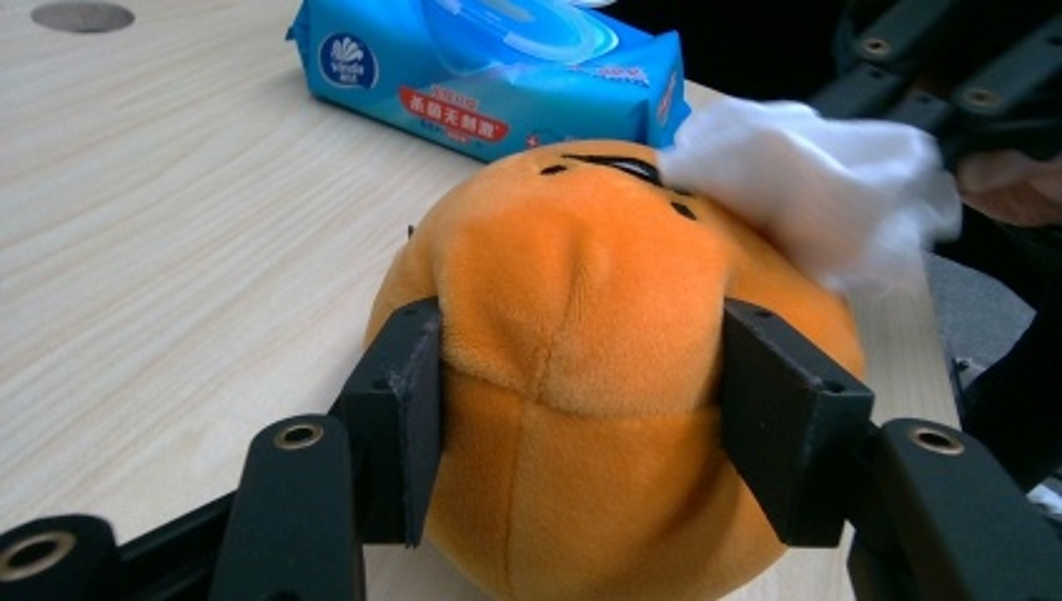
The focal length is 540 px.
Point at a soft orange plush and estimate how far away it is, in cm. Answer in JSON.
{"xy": [579, 264], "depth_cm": 8.7}
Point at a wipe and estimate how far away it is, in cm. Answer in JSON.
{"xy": [837, 186], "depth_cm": 10.0}
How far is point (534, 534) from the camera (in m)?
0.085
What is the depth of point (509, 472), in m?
0.086
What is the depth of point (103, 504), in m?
0.145
